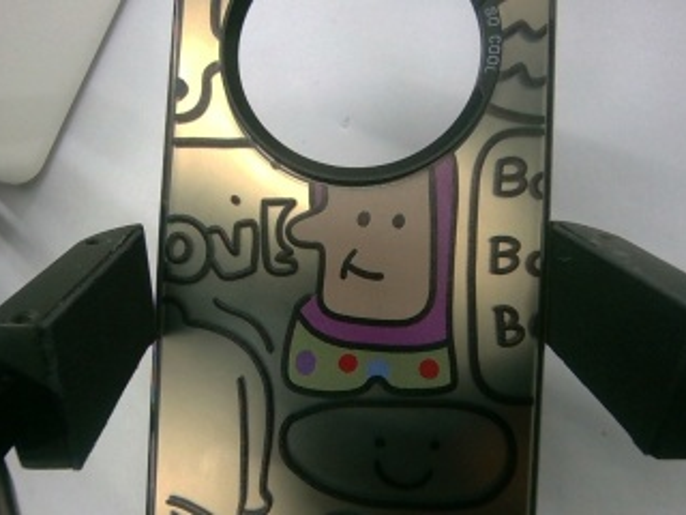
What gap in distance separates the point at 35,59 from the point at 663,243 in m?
0.286

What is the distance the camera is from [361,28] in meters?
0.195

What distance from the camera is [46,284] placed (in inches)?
2.68

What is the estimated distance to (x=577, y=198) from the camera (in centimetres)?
15.2

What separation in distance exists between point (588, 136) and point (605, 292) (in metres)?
0.095

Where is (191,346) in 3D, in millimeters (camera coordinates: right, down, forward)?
(-29, 17, 86)

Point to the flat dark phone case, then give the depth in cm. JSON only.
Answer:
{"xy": [359, 322], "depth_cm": 8.6}

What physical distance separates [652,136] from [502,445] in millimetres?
114

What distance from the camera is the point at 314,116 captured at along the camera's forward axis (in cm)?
19.7

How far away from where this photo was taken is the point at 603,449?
0.450 ft

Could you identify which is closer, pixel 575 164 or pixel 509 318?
pixel 509 318

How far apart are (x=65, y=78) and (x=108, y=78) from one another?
22 millimetres

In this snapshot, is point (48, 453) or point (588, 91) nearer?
point (48, 453)

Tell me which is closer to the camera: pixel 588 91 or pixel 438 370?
pixel 438 370

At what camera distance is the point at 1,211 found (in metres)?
0.277

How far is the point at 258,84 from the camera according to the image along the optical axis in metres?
0.212

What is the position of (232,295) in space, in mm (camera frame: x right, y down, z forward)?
(-21, 7, 86)

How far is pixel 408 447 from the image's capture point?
0.085 metres
